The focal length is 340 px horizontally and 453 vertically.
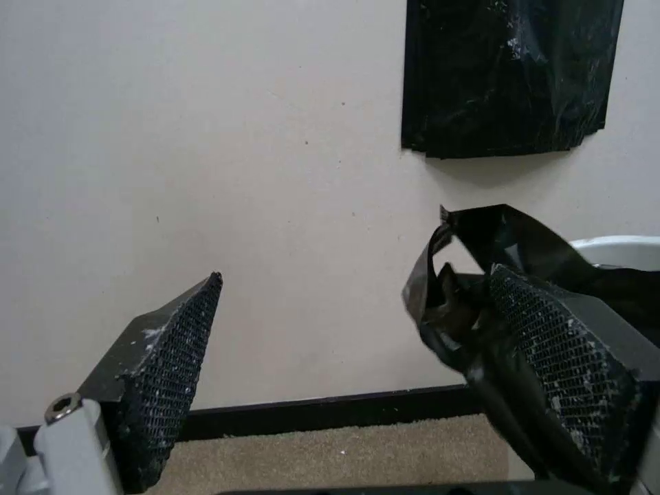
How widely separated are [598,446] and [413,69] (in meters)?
0.494

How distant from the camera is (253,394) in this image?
65.9 cm

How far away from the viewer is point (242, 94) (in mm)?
519

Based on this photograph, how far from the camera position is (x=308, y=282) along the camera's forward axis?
0.600 metres

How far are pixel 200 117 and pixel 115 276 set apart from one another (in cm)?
26.9

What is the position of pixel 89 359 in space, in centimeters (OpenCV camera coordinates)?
(-46.0, 15.2, 63.3)

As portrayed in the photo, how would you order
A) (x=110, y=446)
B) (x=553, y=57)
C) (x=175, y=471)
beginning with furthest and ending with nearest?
(x=175, y=471), (x=553, y=57), (x=110, y=446)

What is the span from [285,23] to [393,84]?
6.97 inches

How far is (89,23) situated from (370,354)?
24.07 inches

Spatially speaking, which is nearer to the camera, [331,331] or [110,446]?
[110,446]

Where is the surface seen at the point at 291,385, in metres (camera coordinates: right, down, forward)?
(-0.074, 0.194, 0.655)

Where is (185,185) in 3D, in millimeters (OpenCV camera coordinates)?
(-240, -84, 554)

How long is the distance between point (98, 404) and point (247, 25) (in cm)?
51.4

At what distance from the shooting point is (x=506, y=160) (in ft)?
1.787

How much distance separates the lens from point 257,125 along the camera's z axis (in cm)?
53.1

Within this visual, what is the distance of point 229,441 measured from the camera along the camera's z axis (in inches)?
26.24

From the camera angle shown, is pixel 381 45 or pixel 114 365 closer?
pixel 114 365

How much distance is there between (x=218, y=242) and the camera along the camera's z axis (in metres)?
0.579

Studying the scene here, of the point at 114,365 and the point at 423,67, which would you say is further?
the point at 423,67

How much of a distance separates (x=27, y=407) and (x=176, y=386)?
0.828 m

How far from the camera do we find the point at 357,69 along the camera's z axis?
0.512 metres

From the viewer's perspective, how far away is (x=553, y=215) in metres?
0.568

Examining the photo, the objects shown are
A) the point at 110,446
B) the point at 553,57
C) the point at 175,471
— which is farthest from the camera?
the point at 175,471
